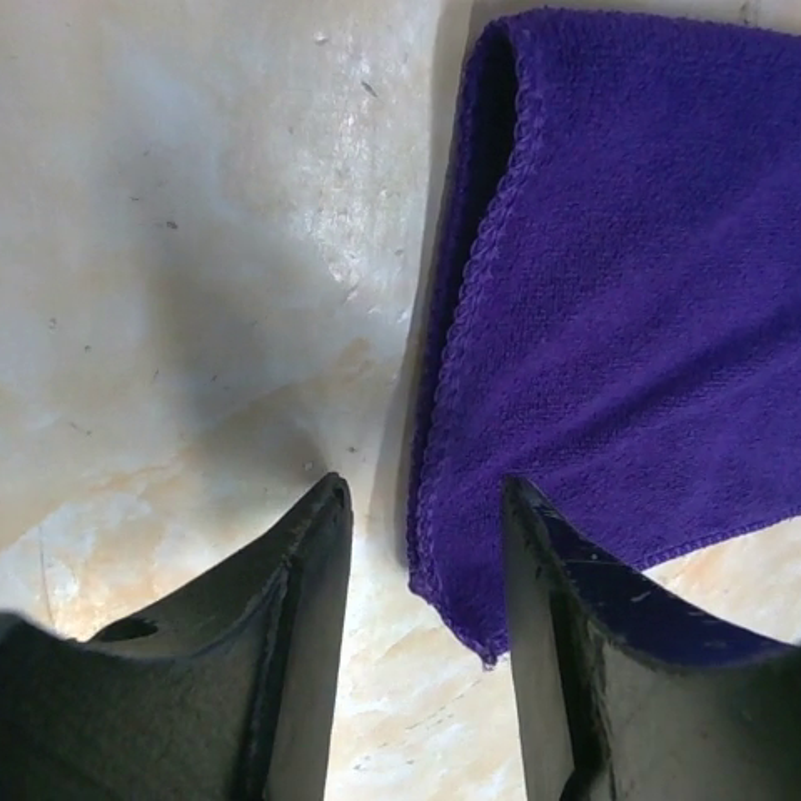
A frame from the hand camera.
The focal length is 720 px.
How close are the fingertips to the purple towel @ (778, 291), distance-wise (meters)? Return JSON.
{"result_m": 0.107}

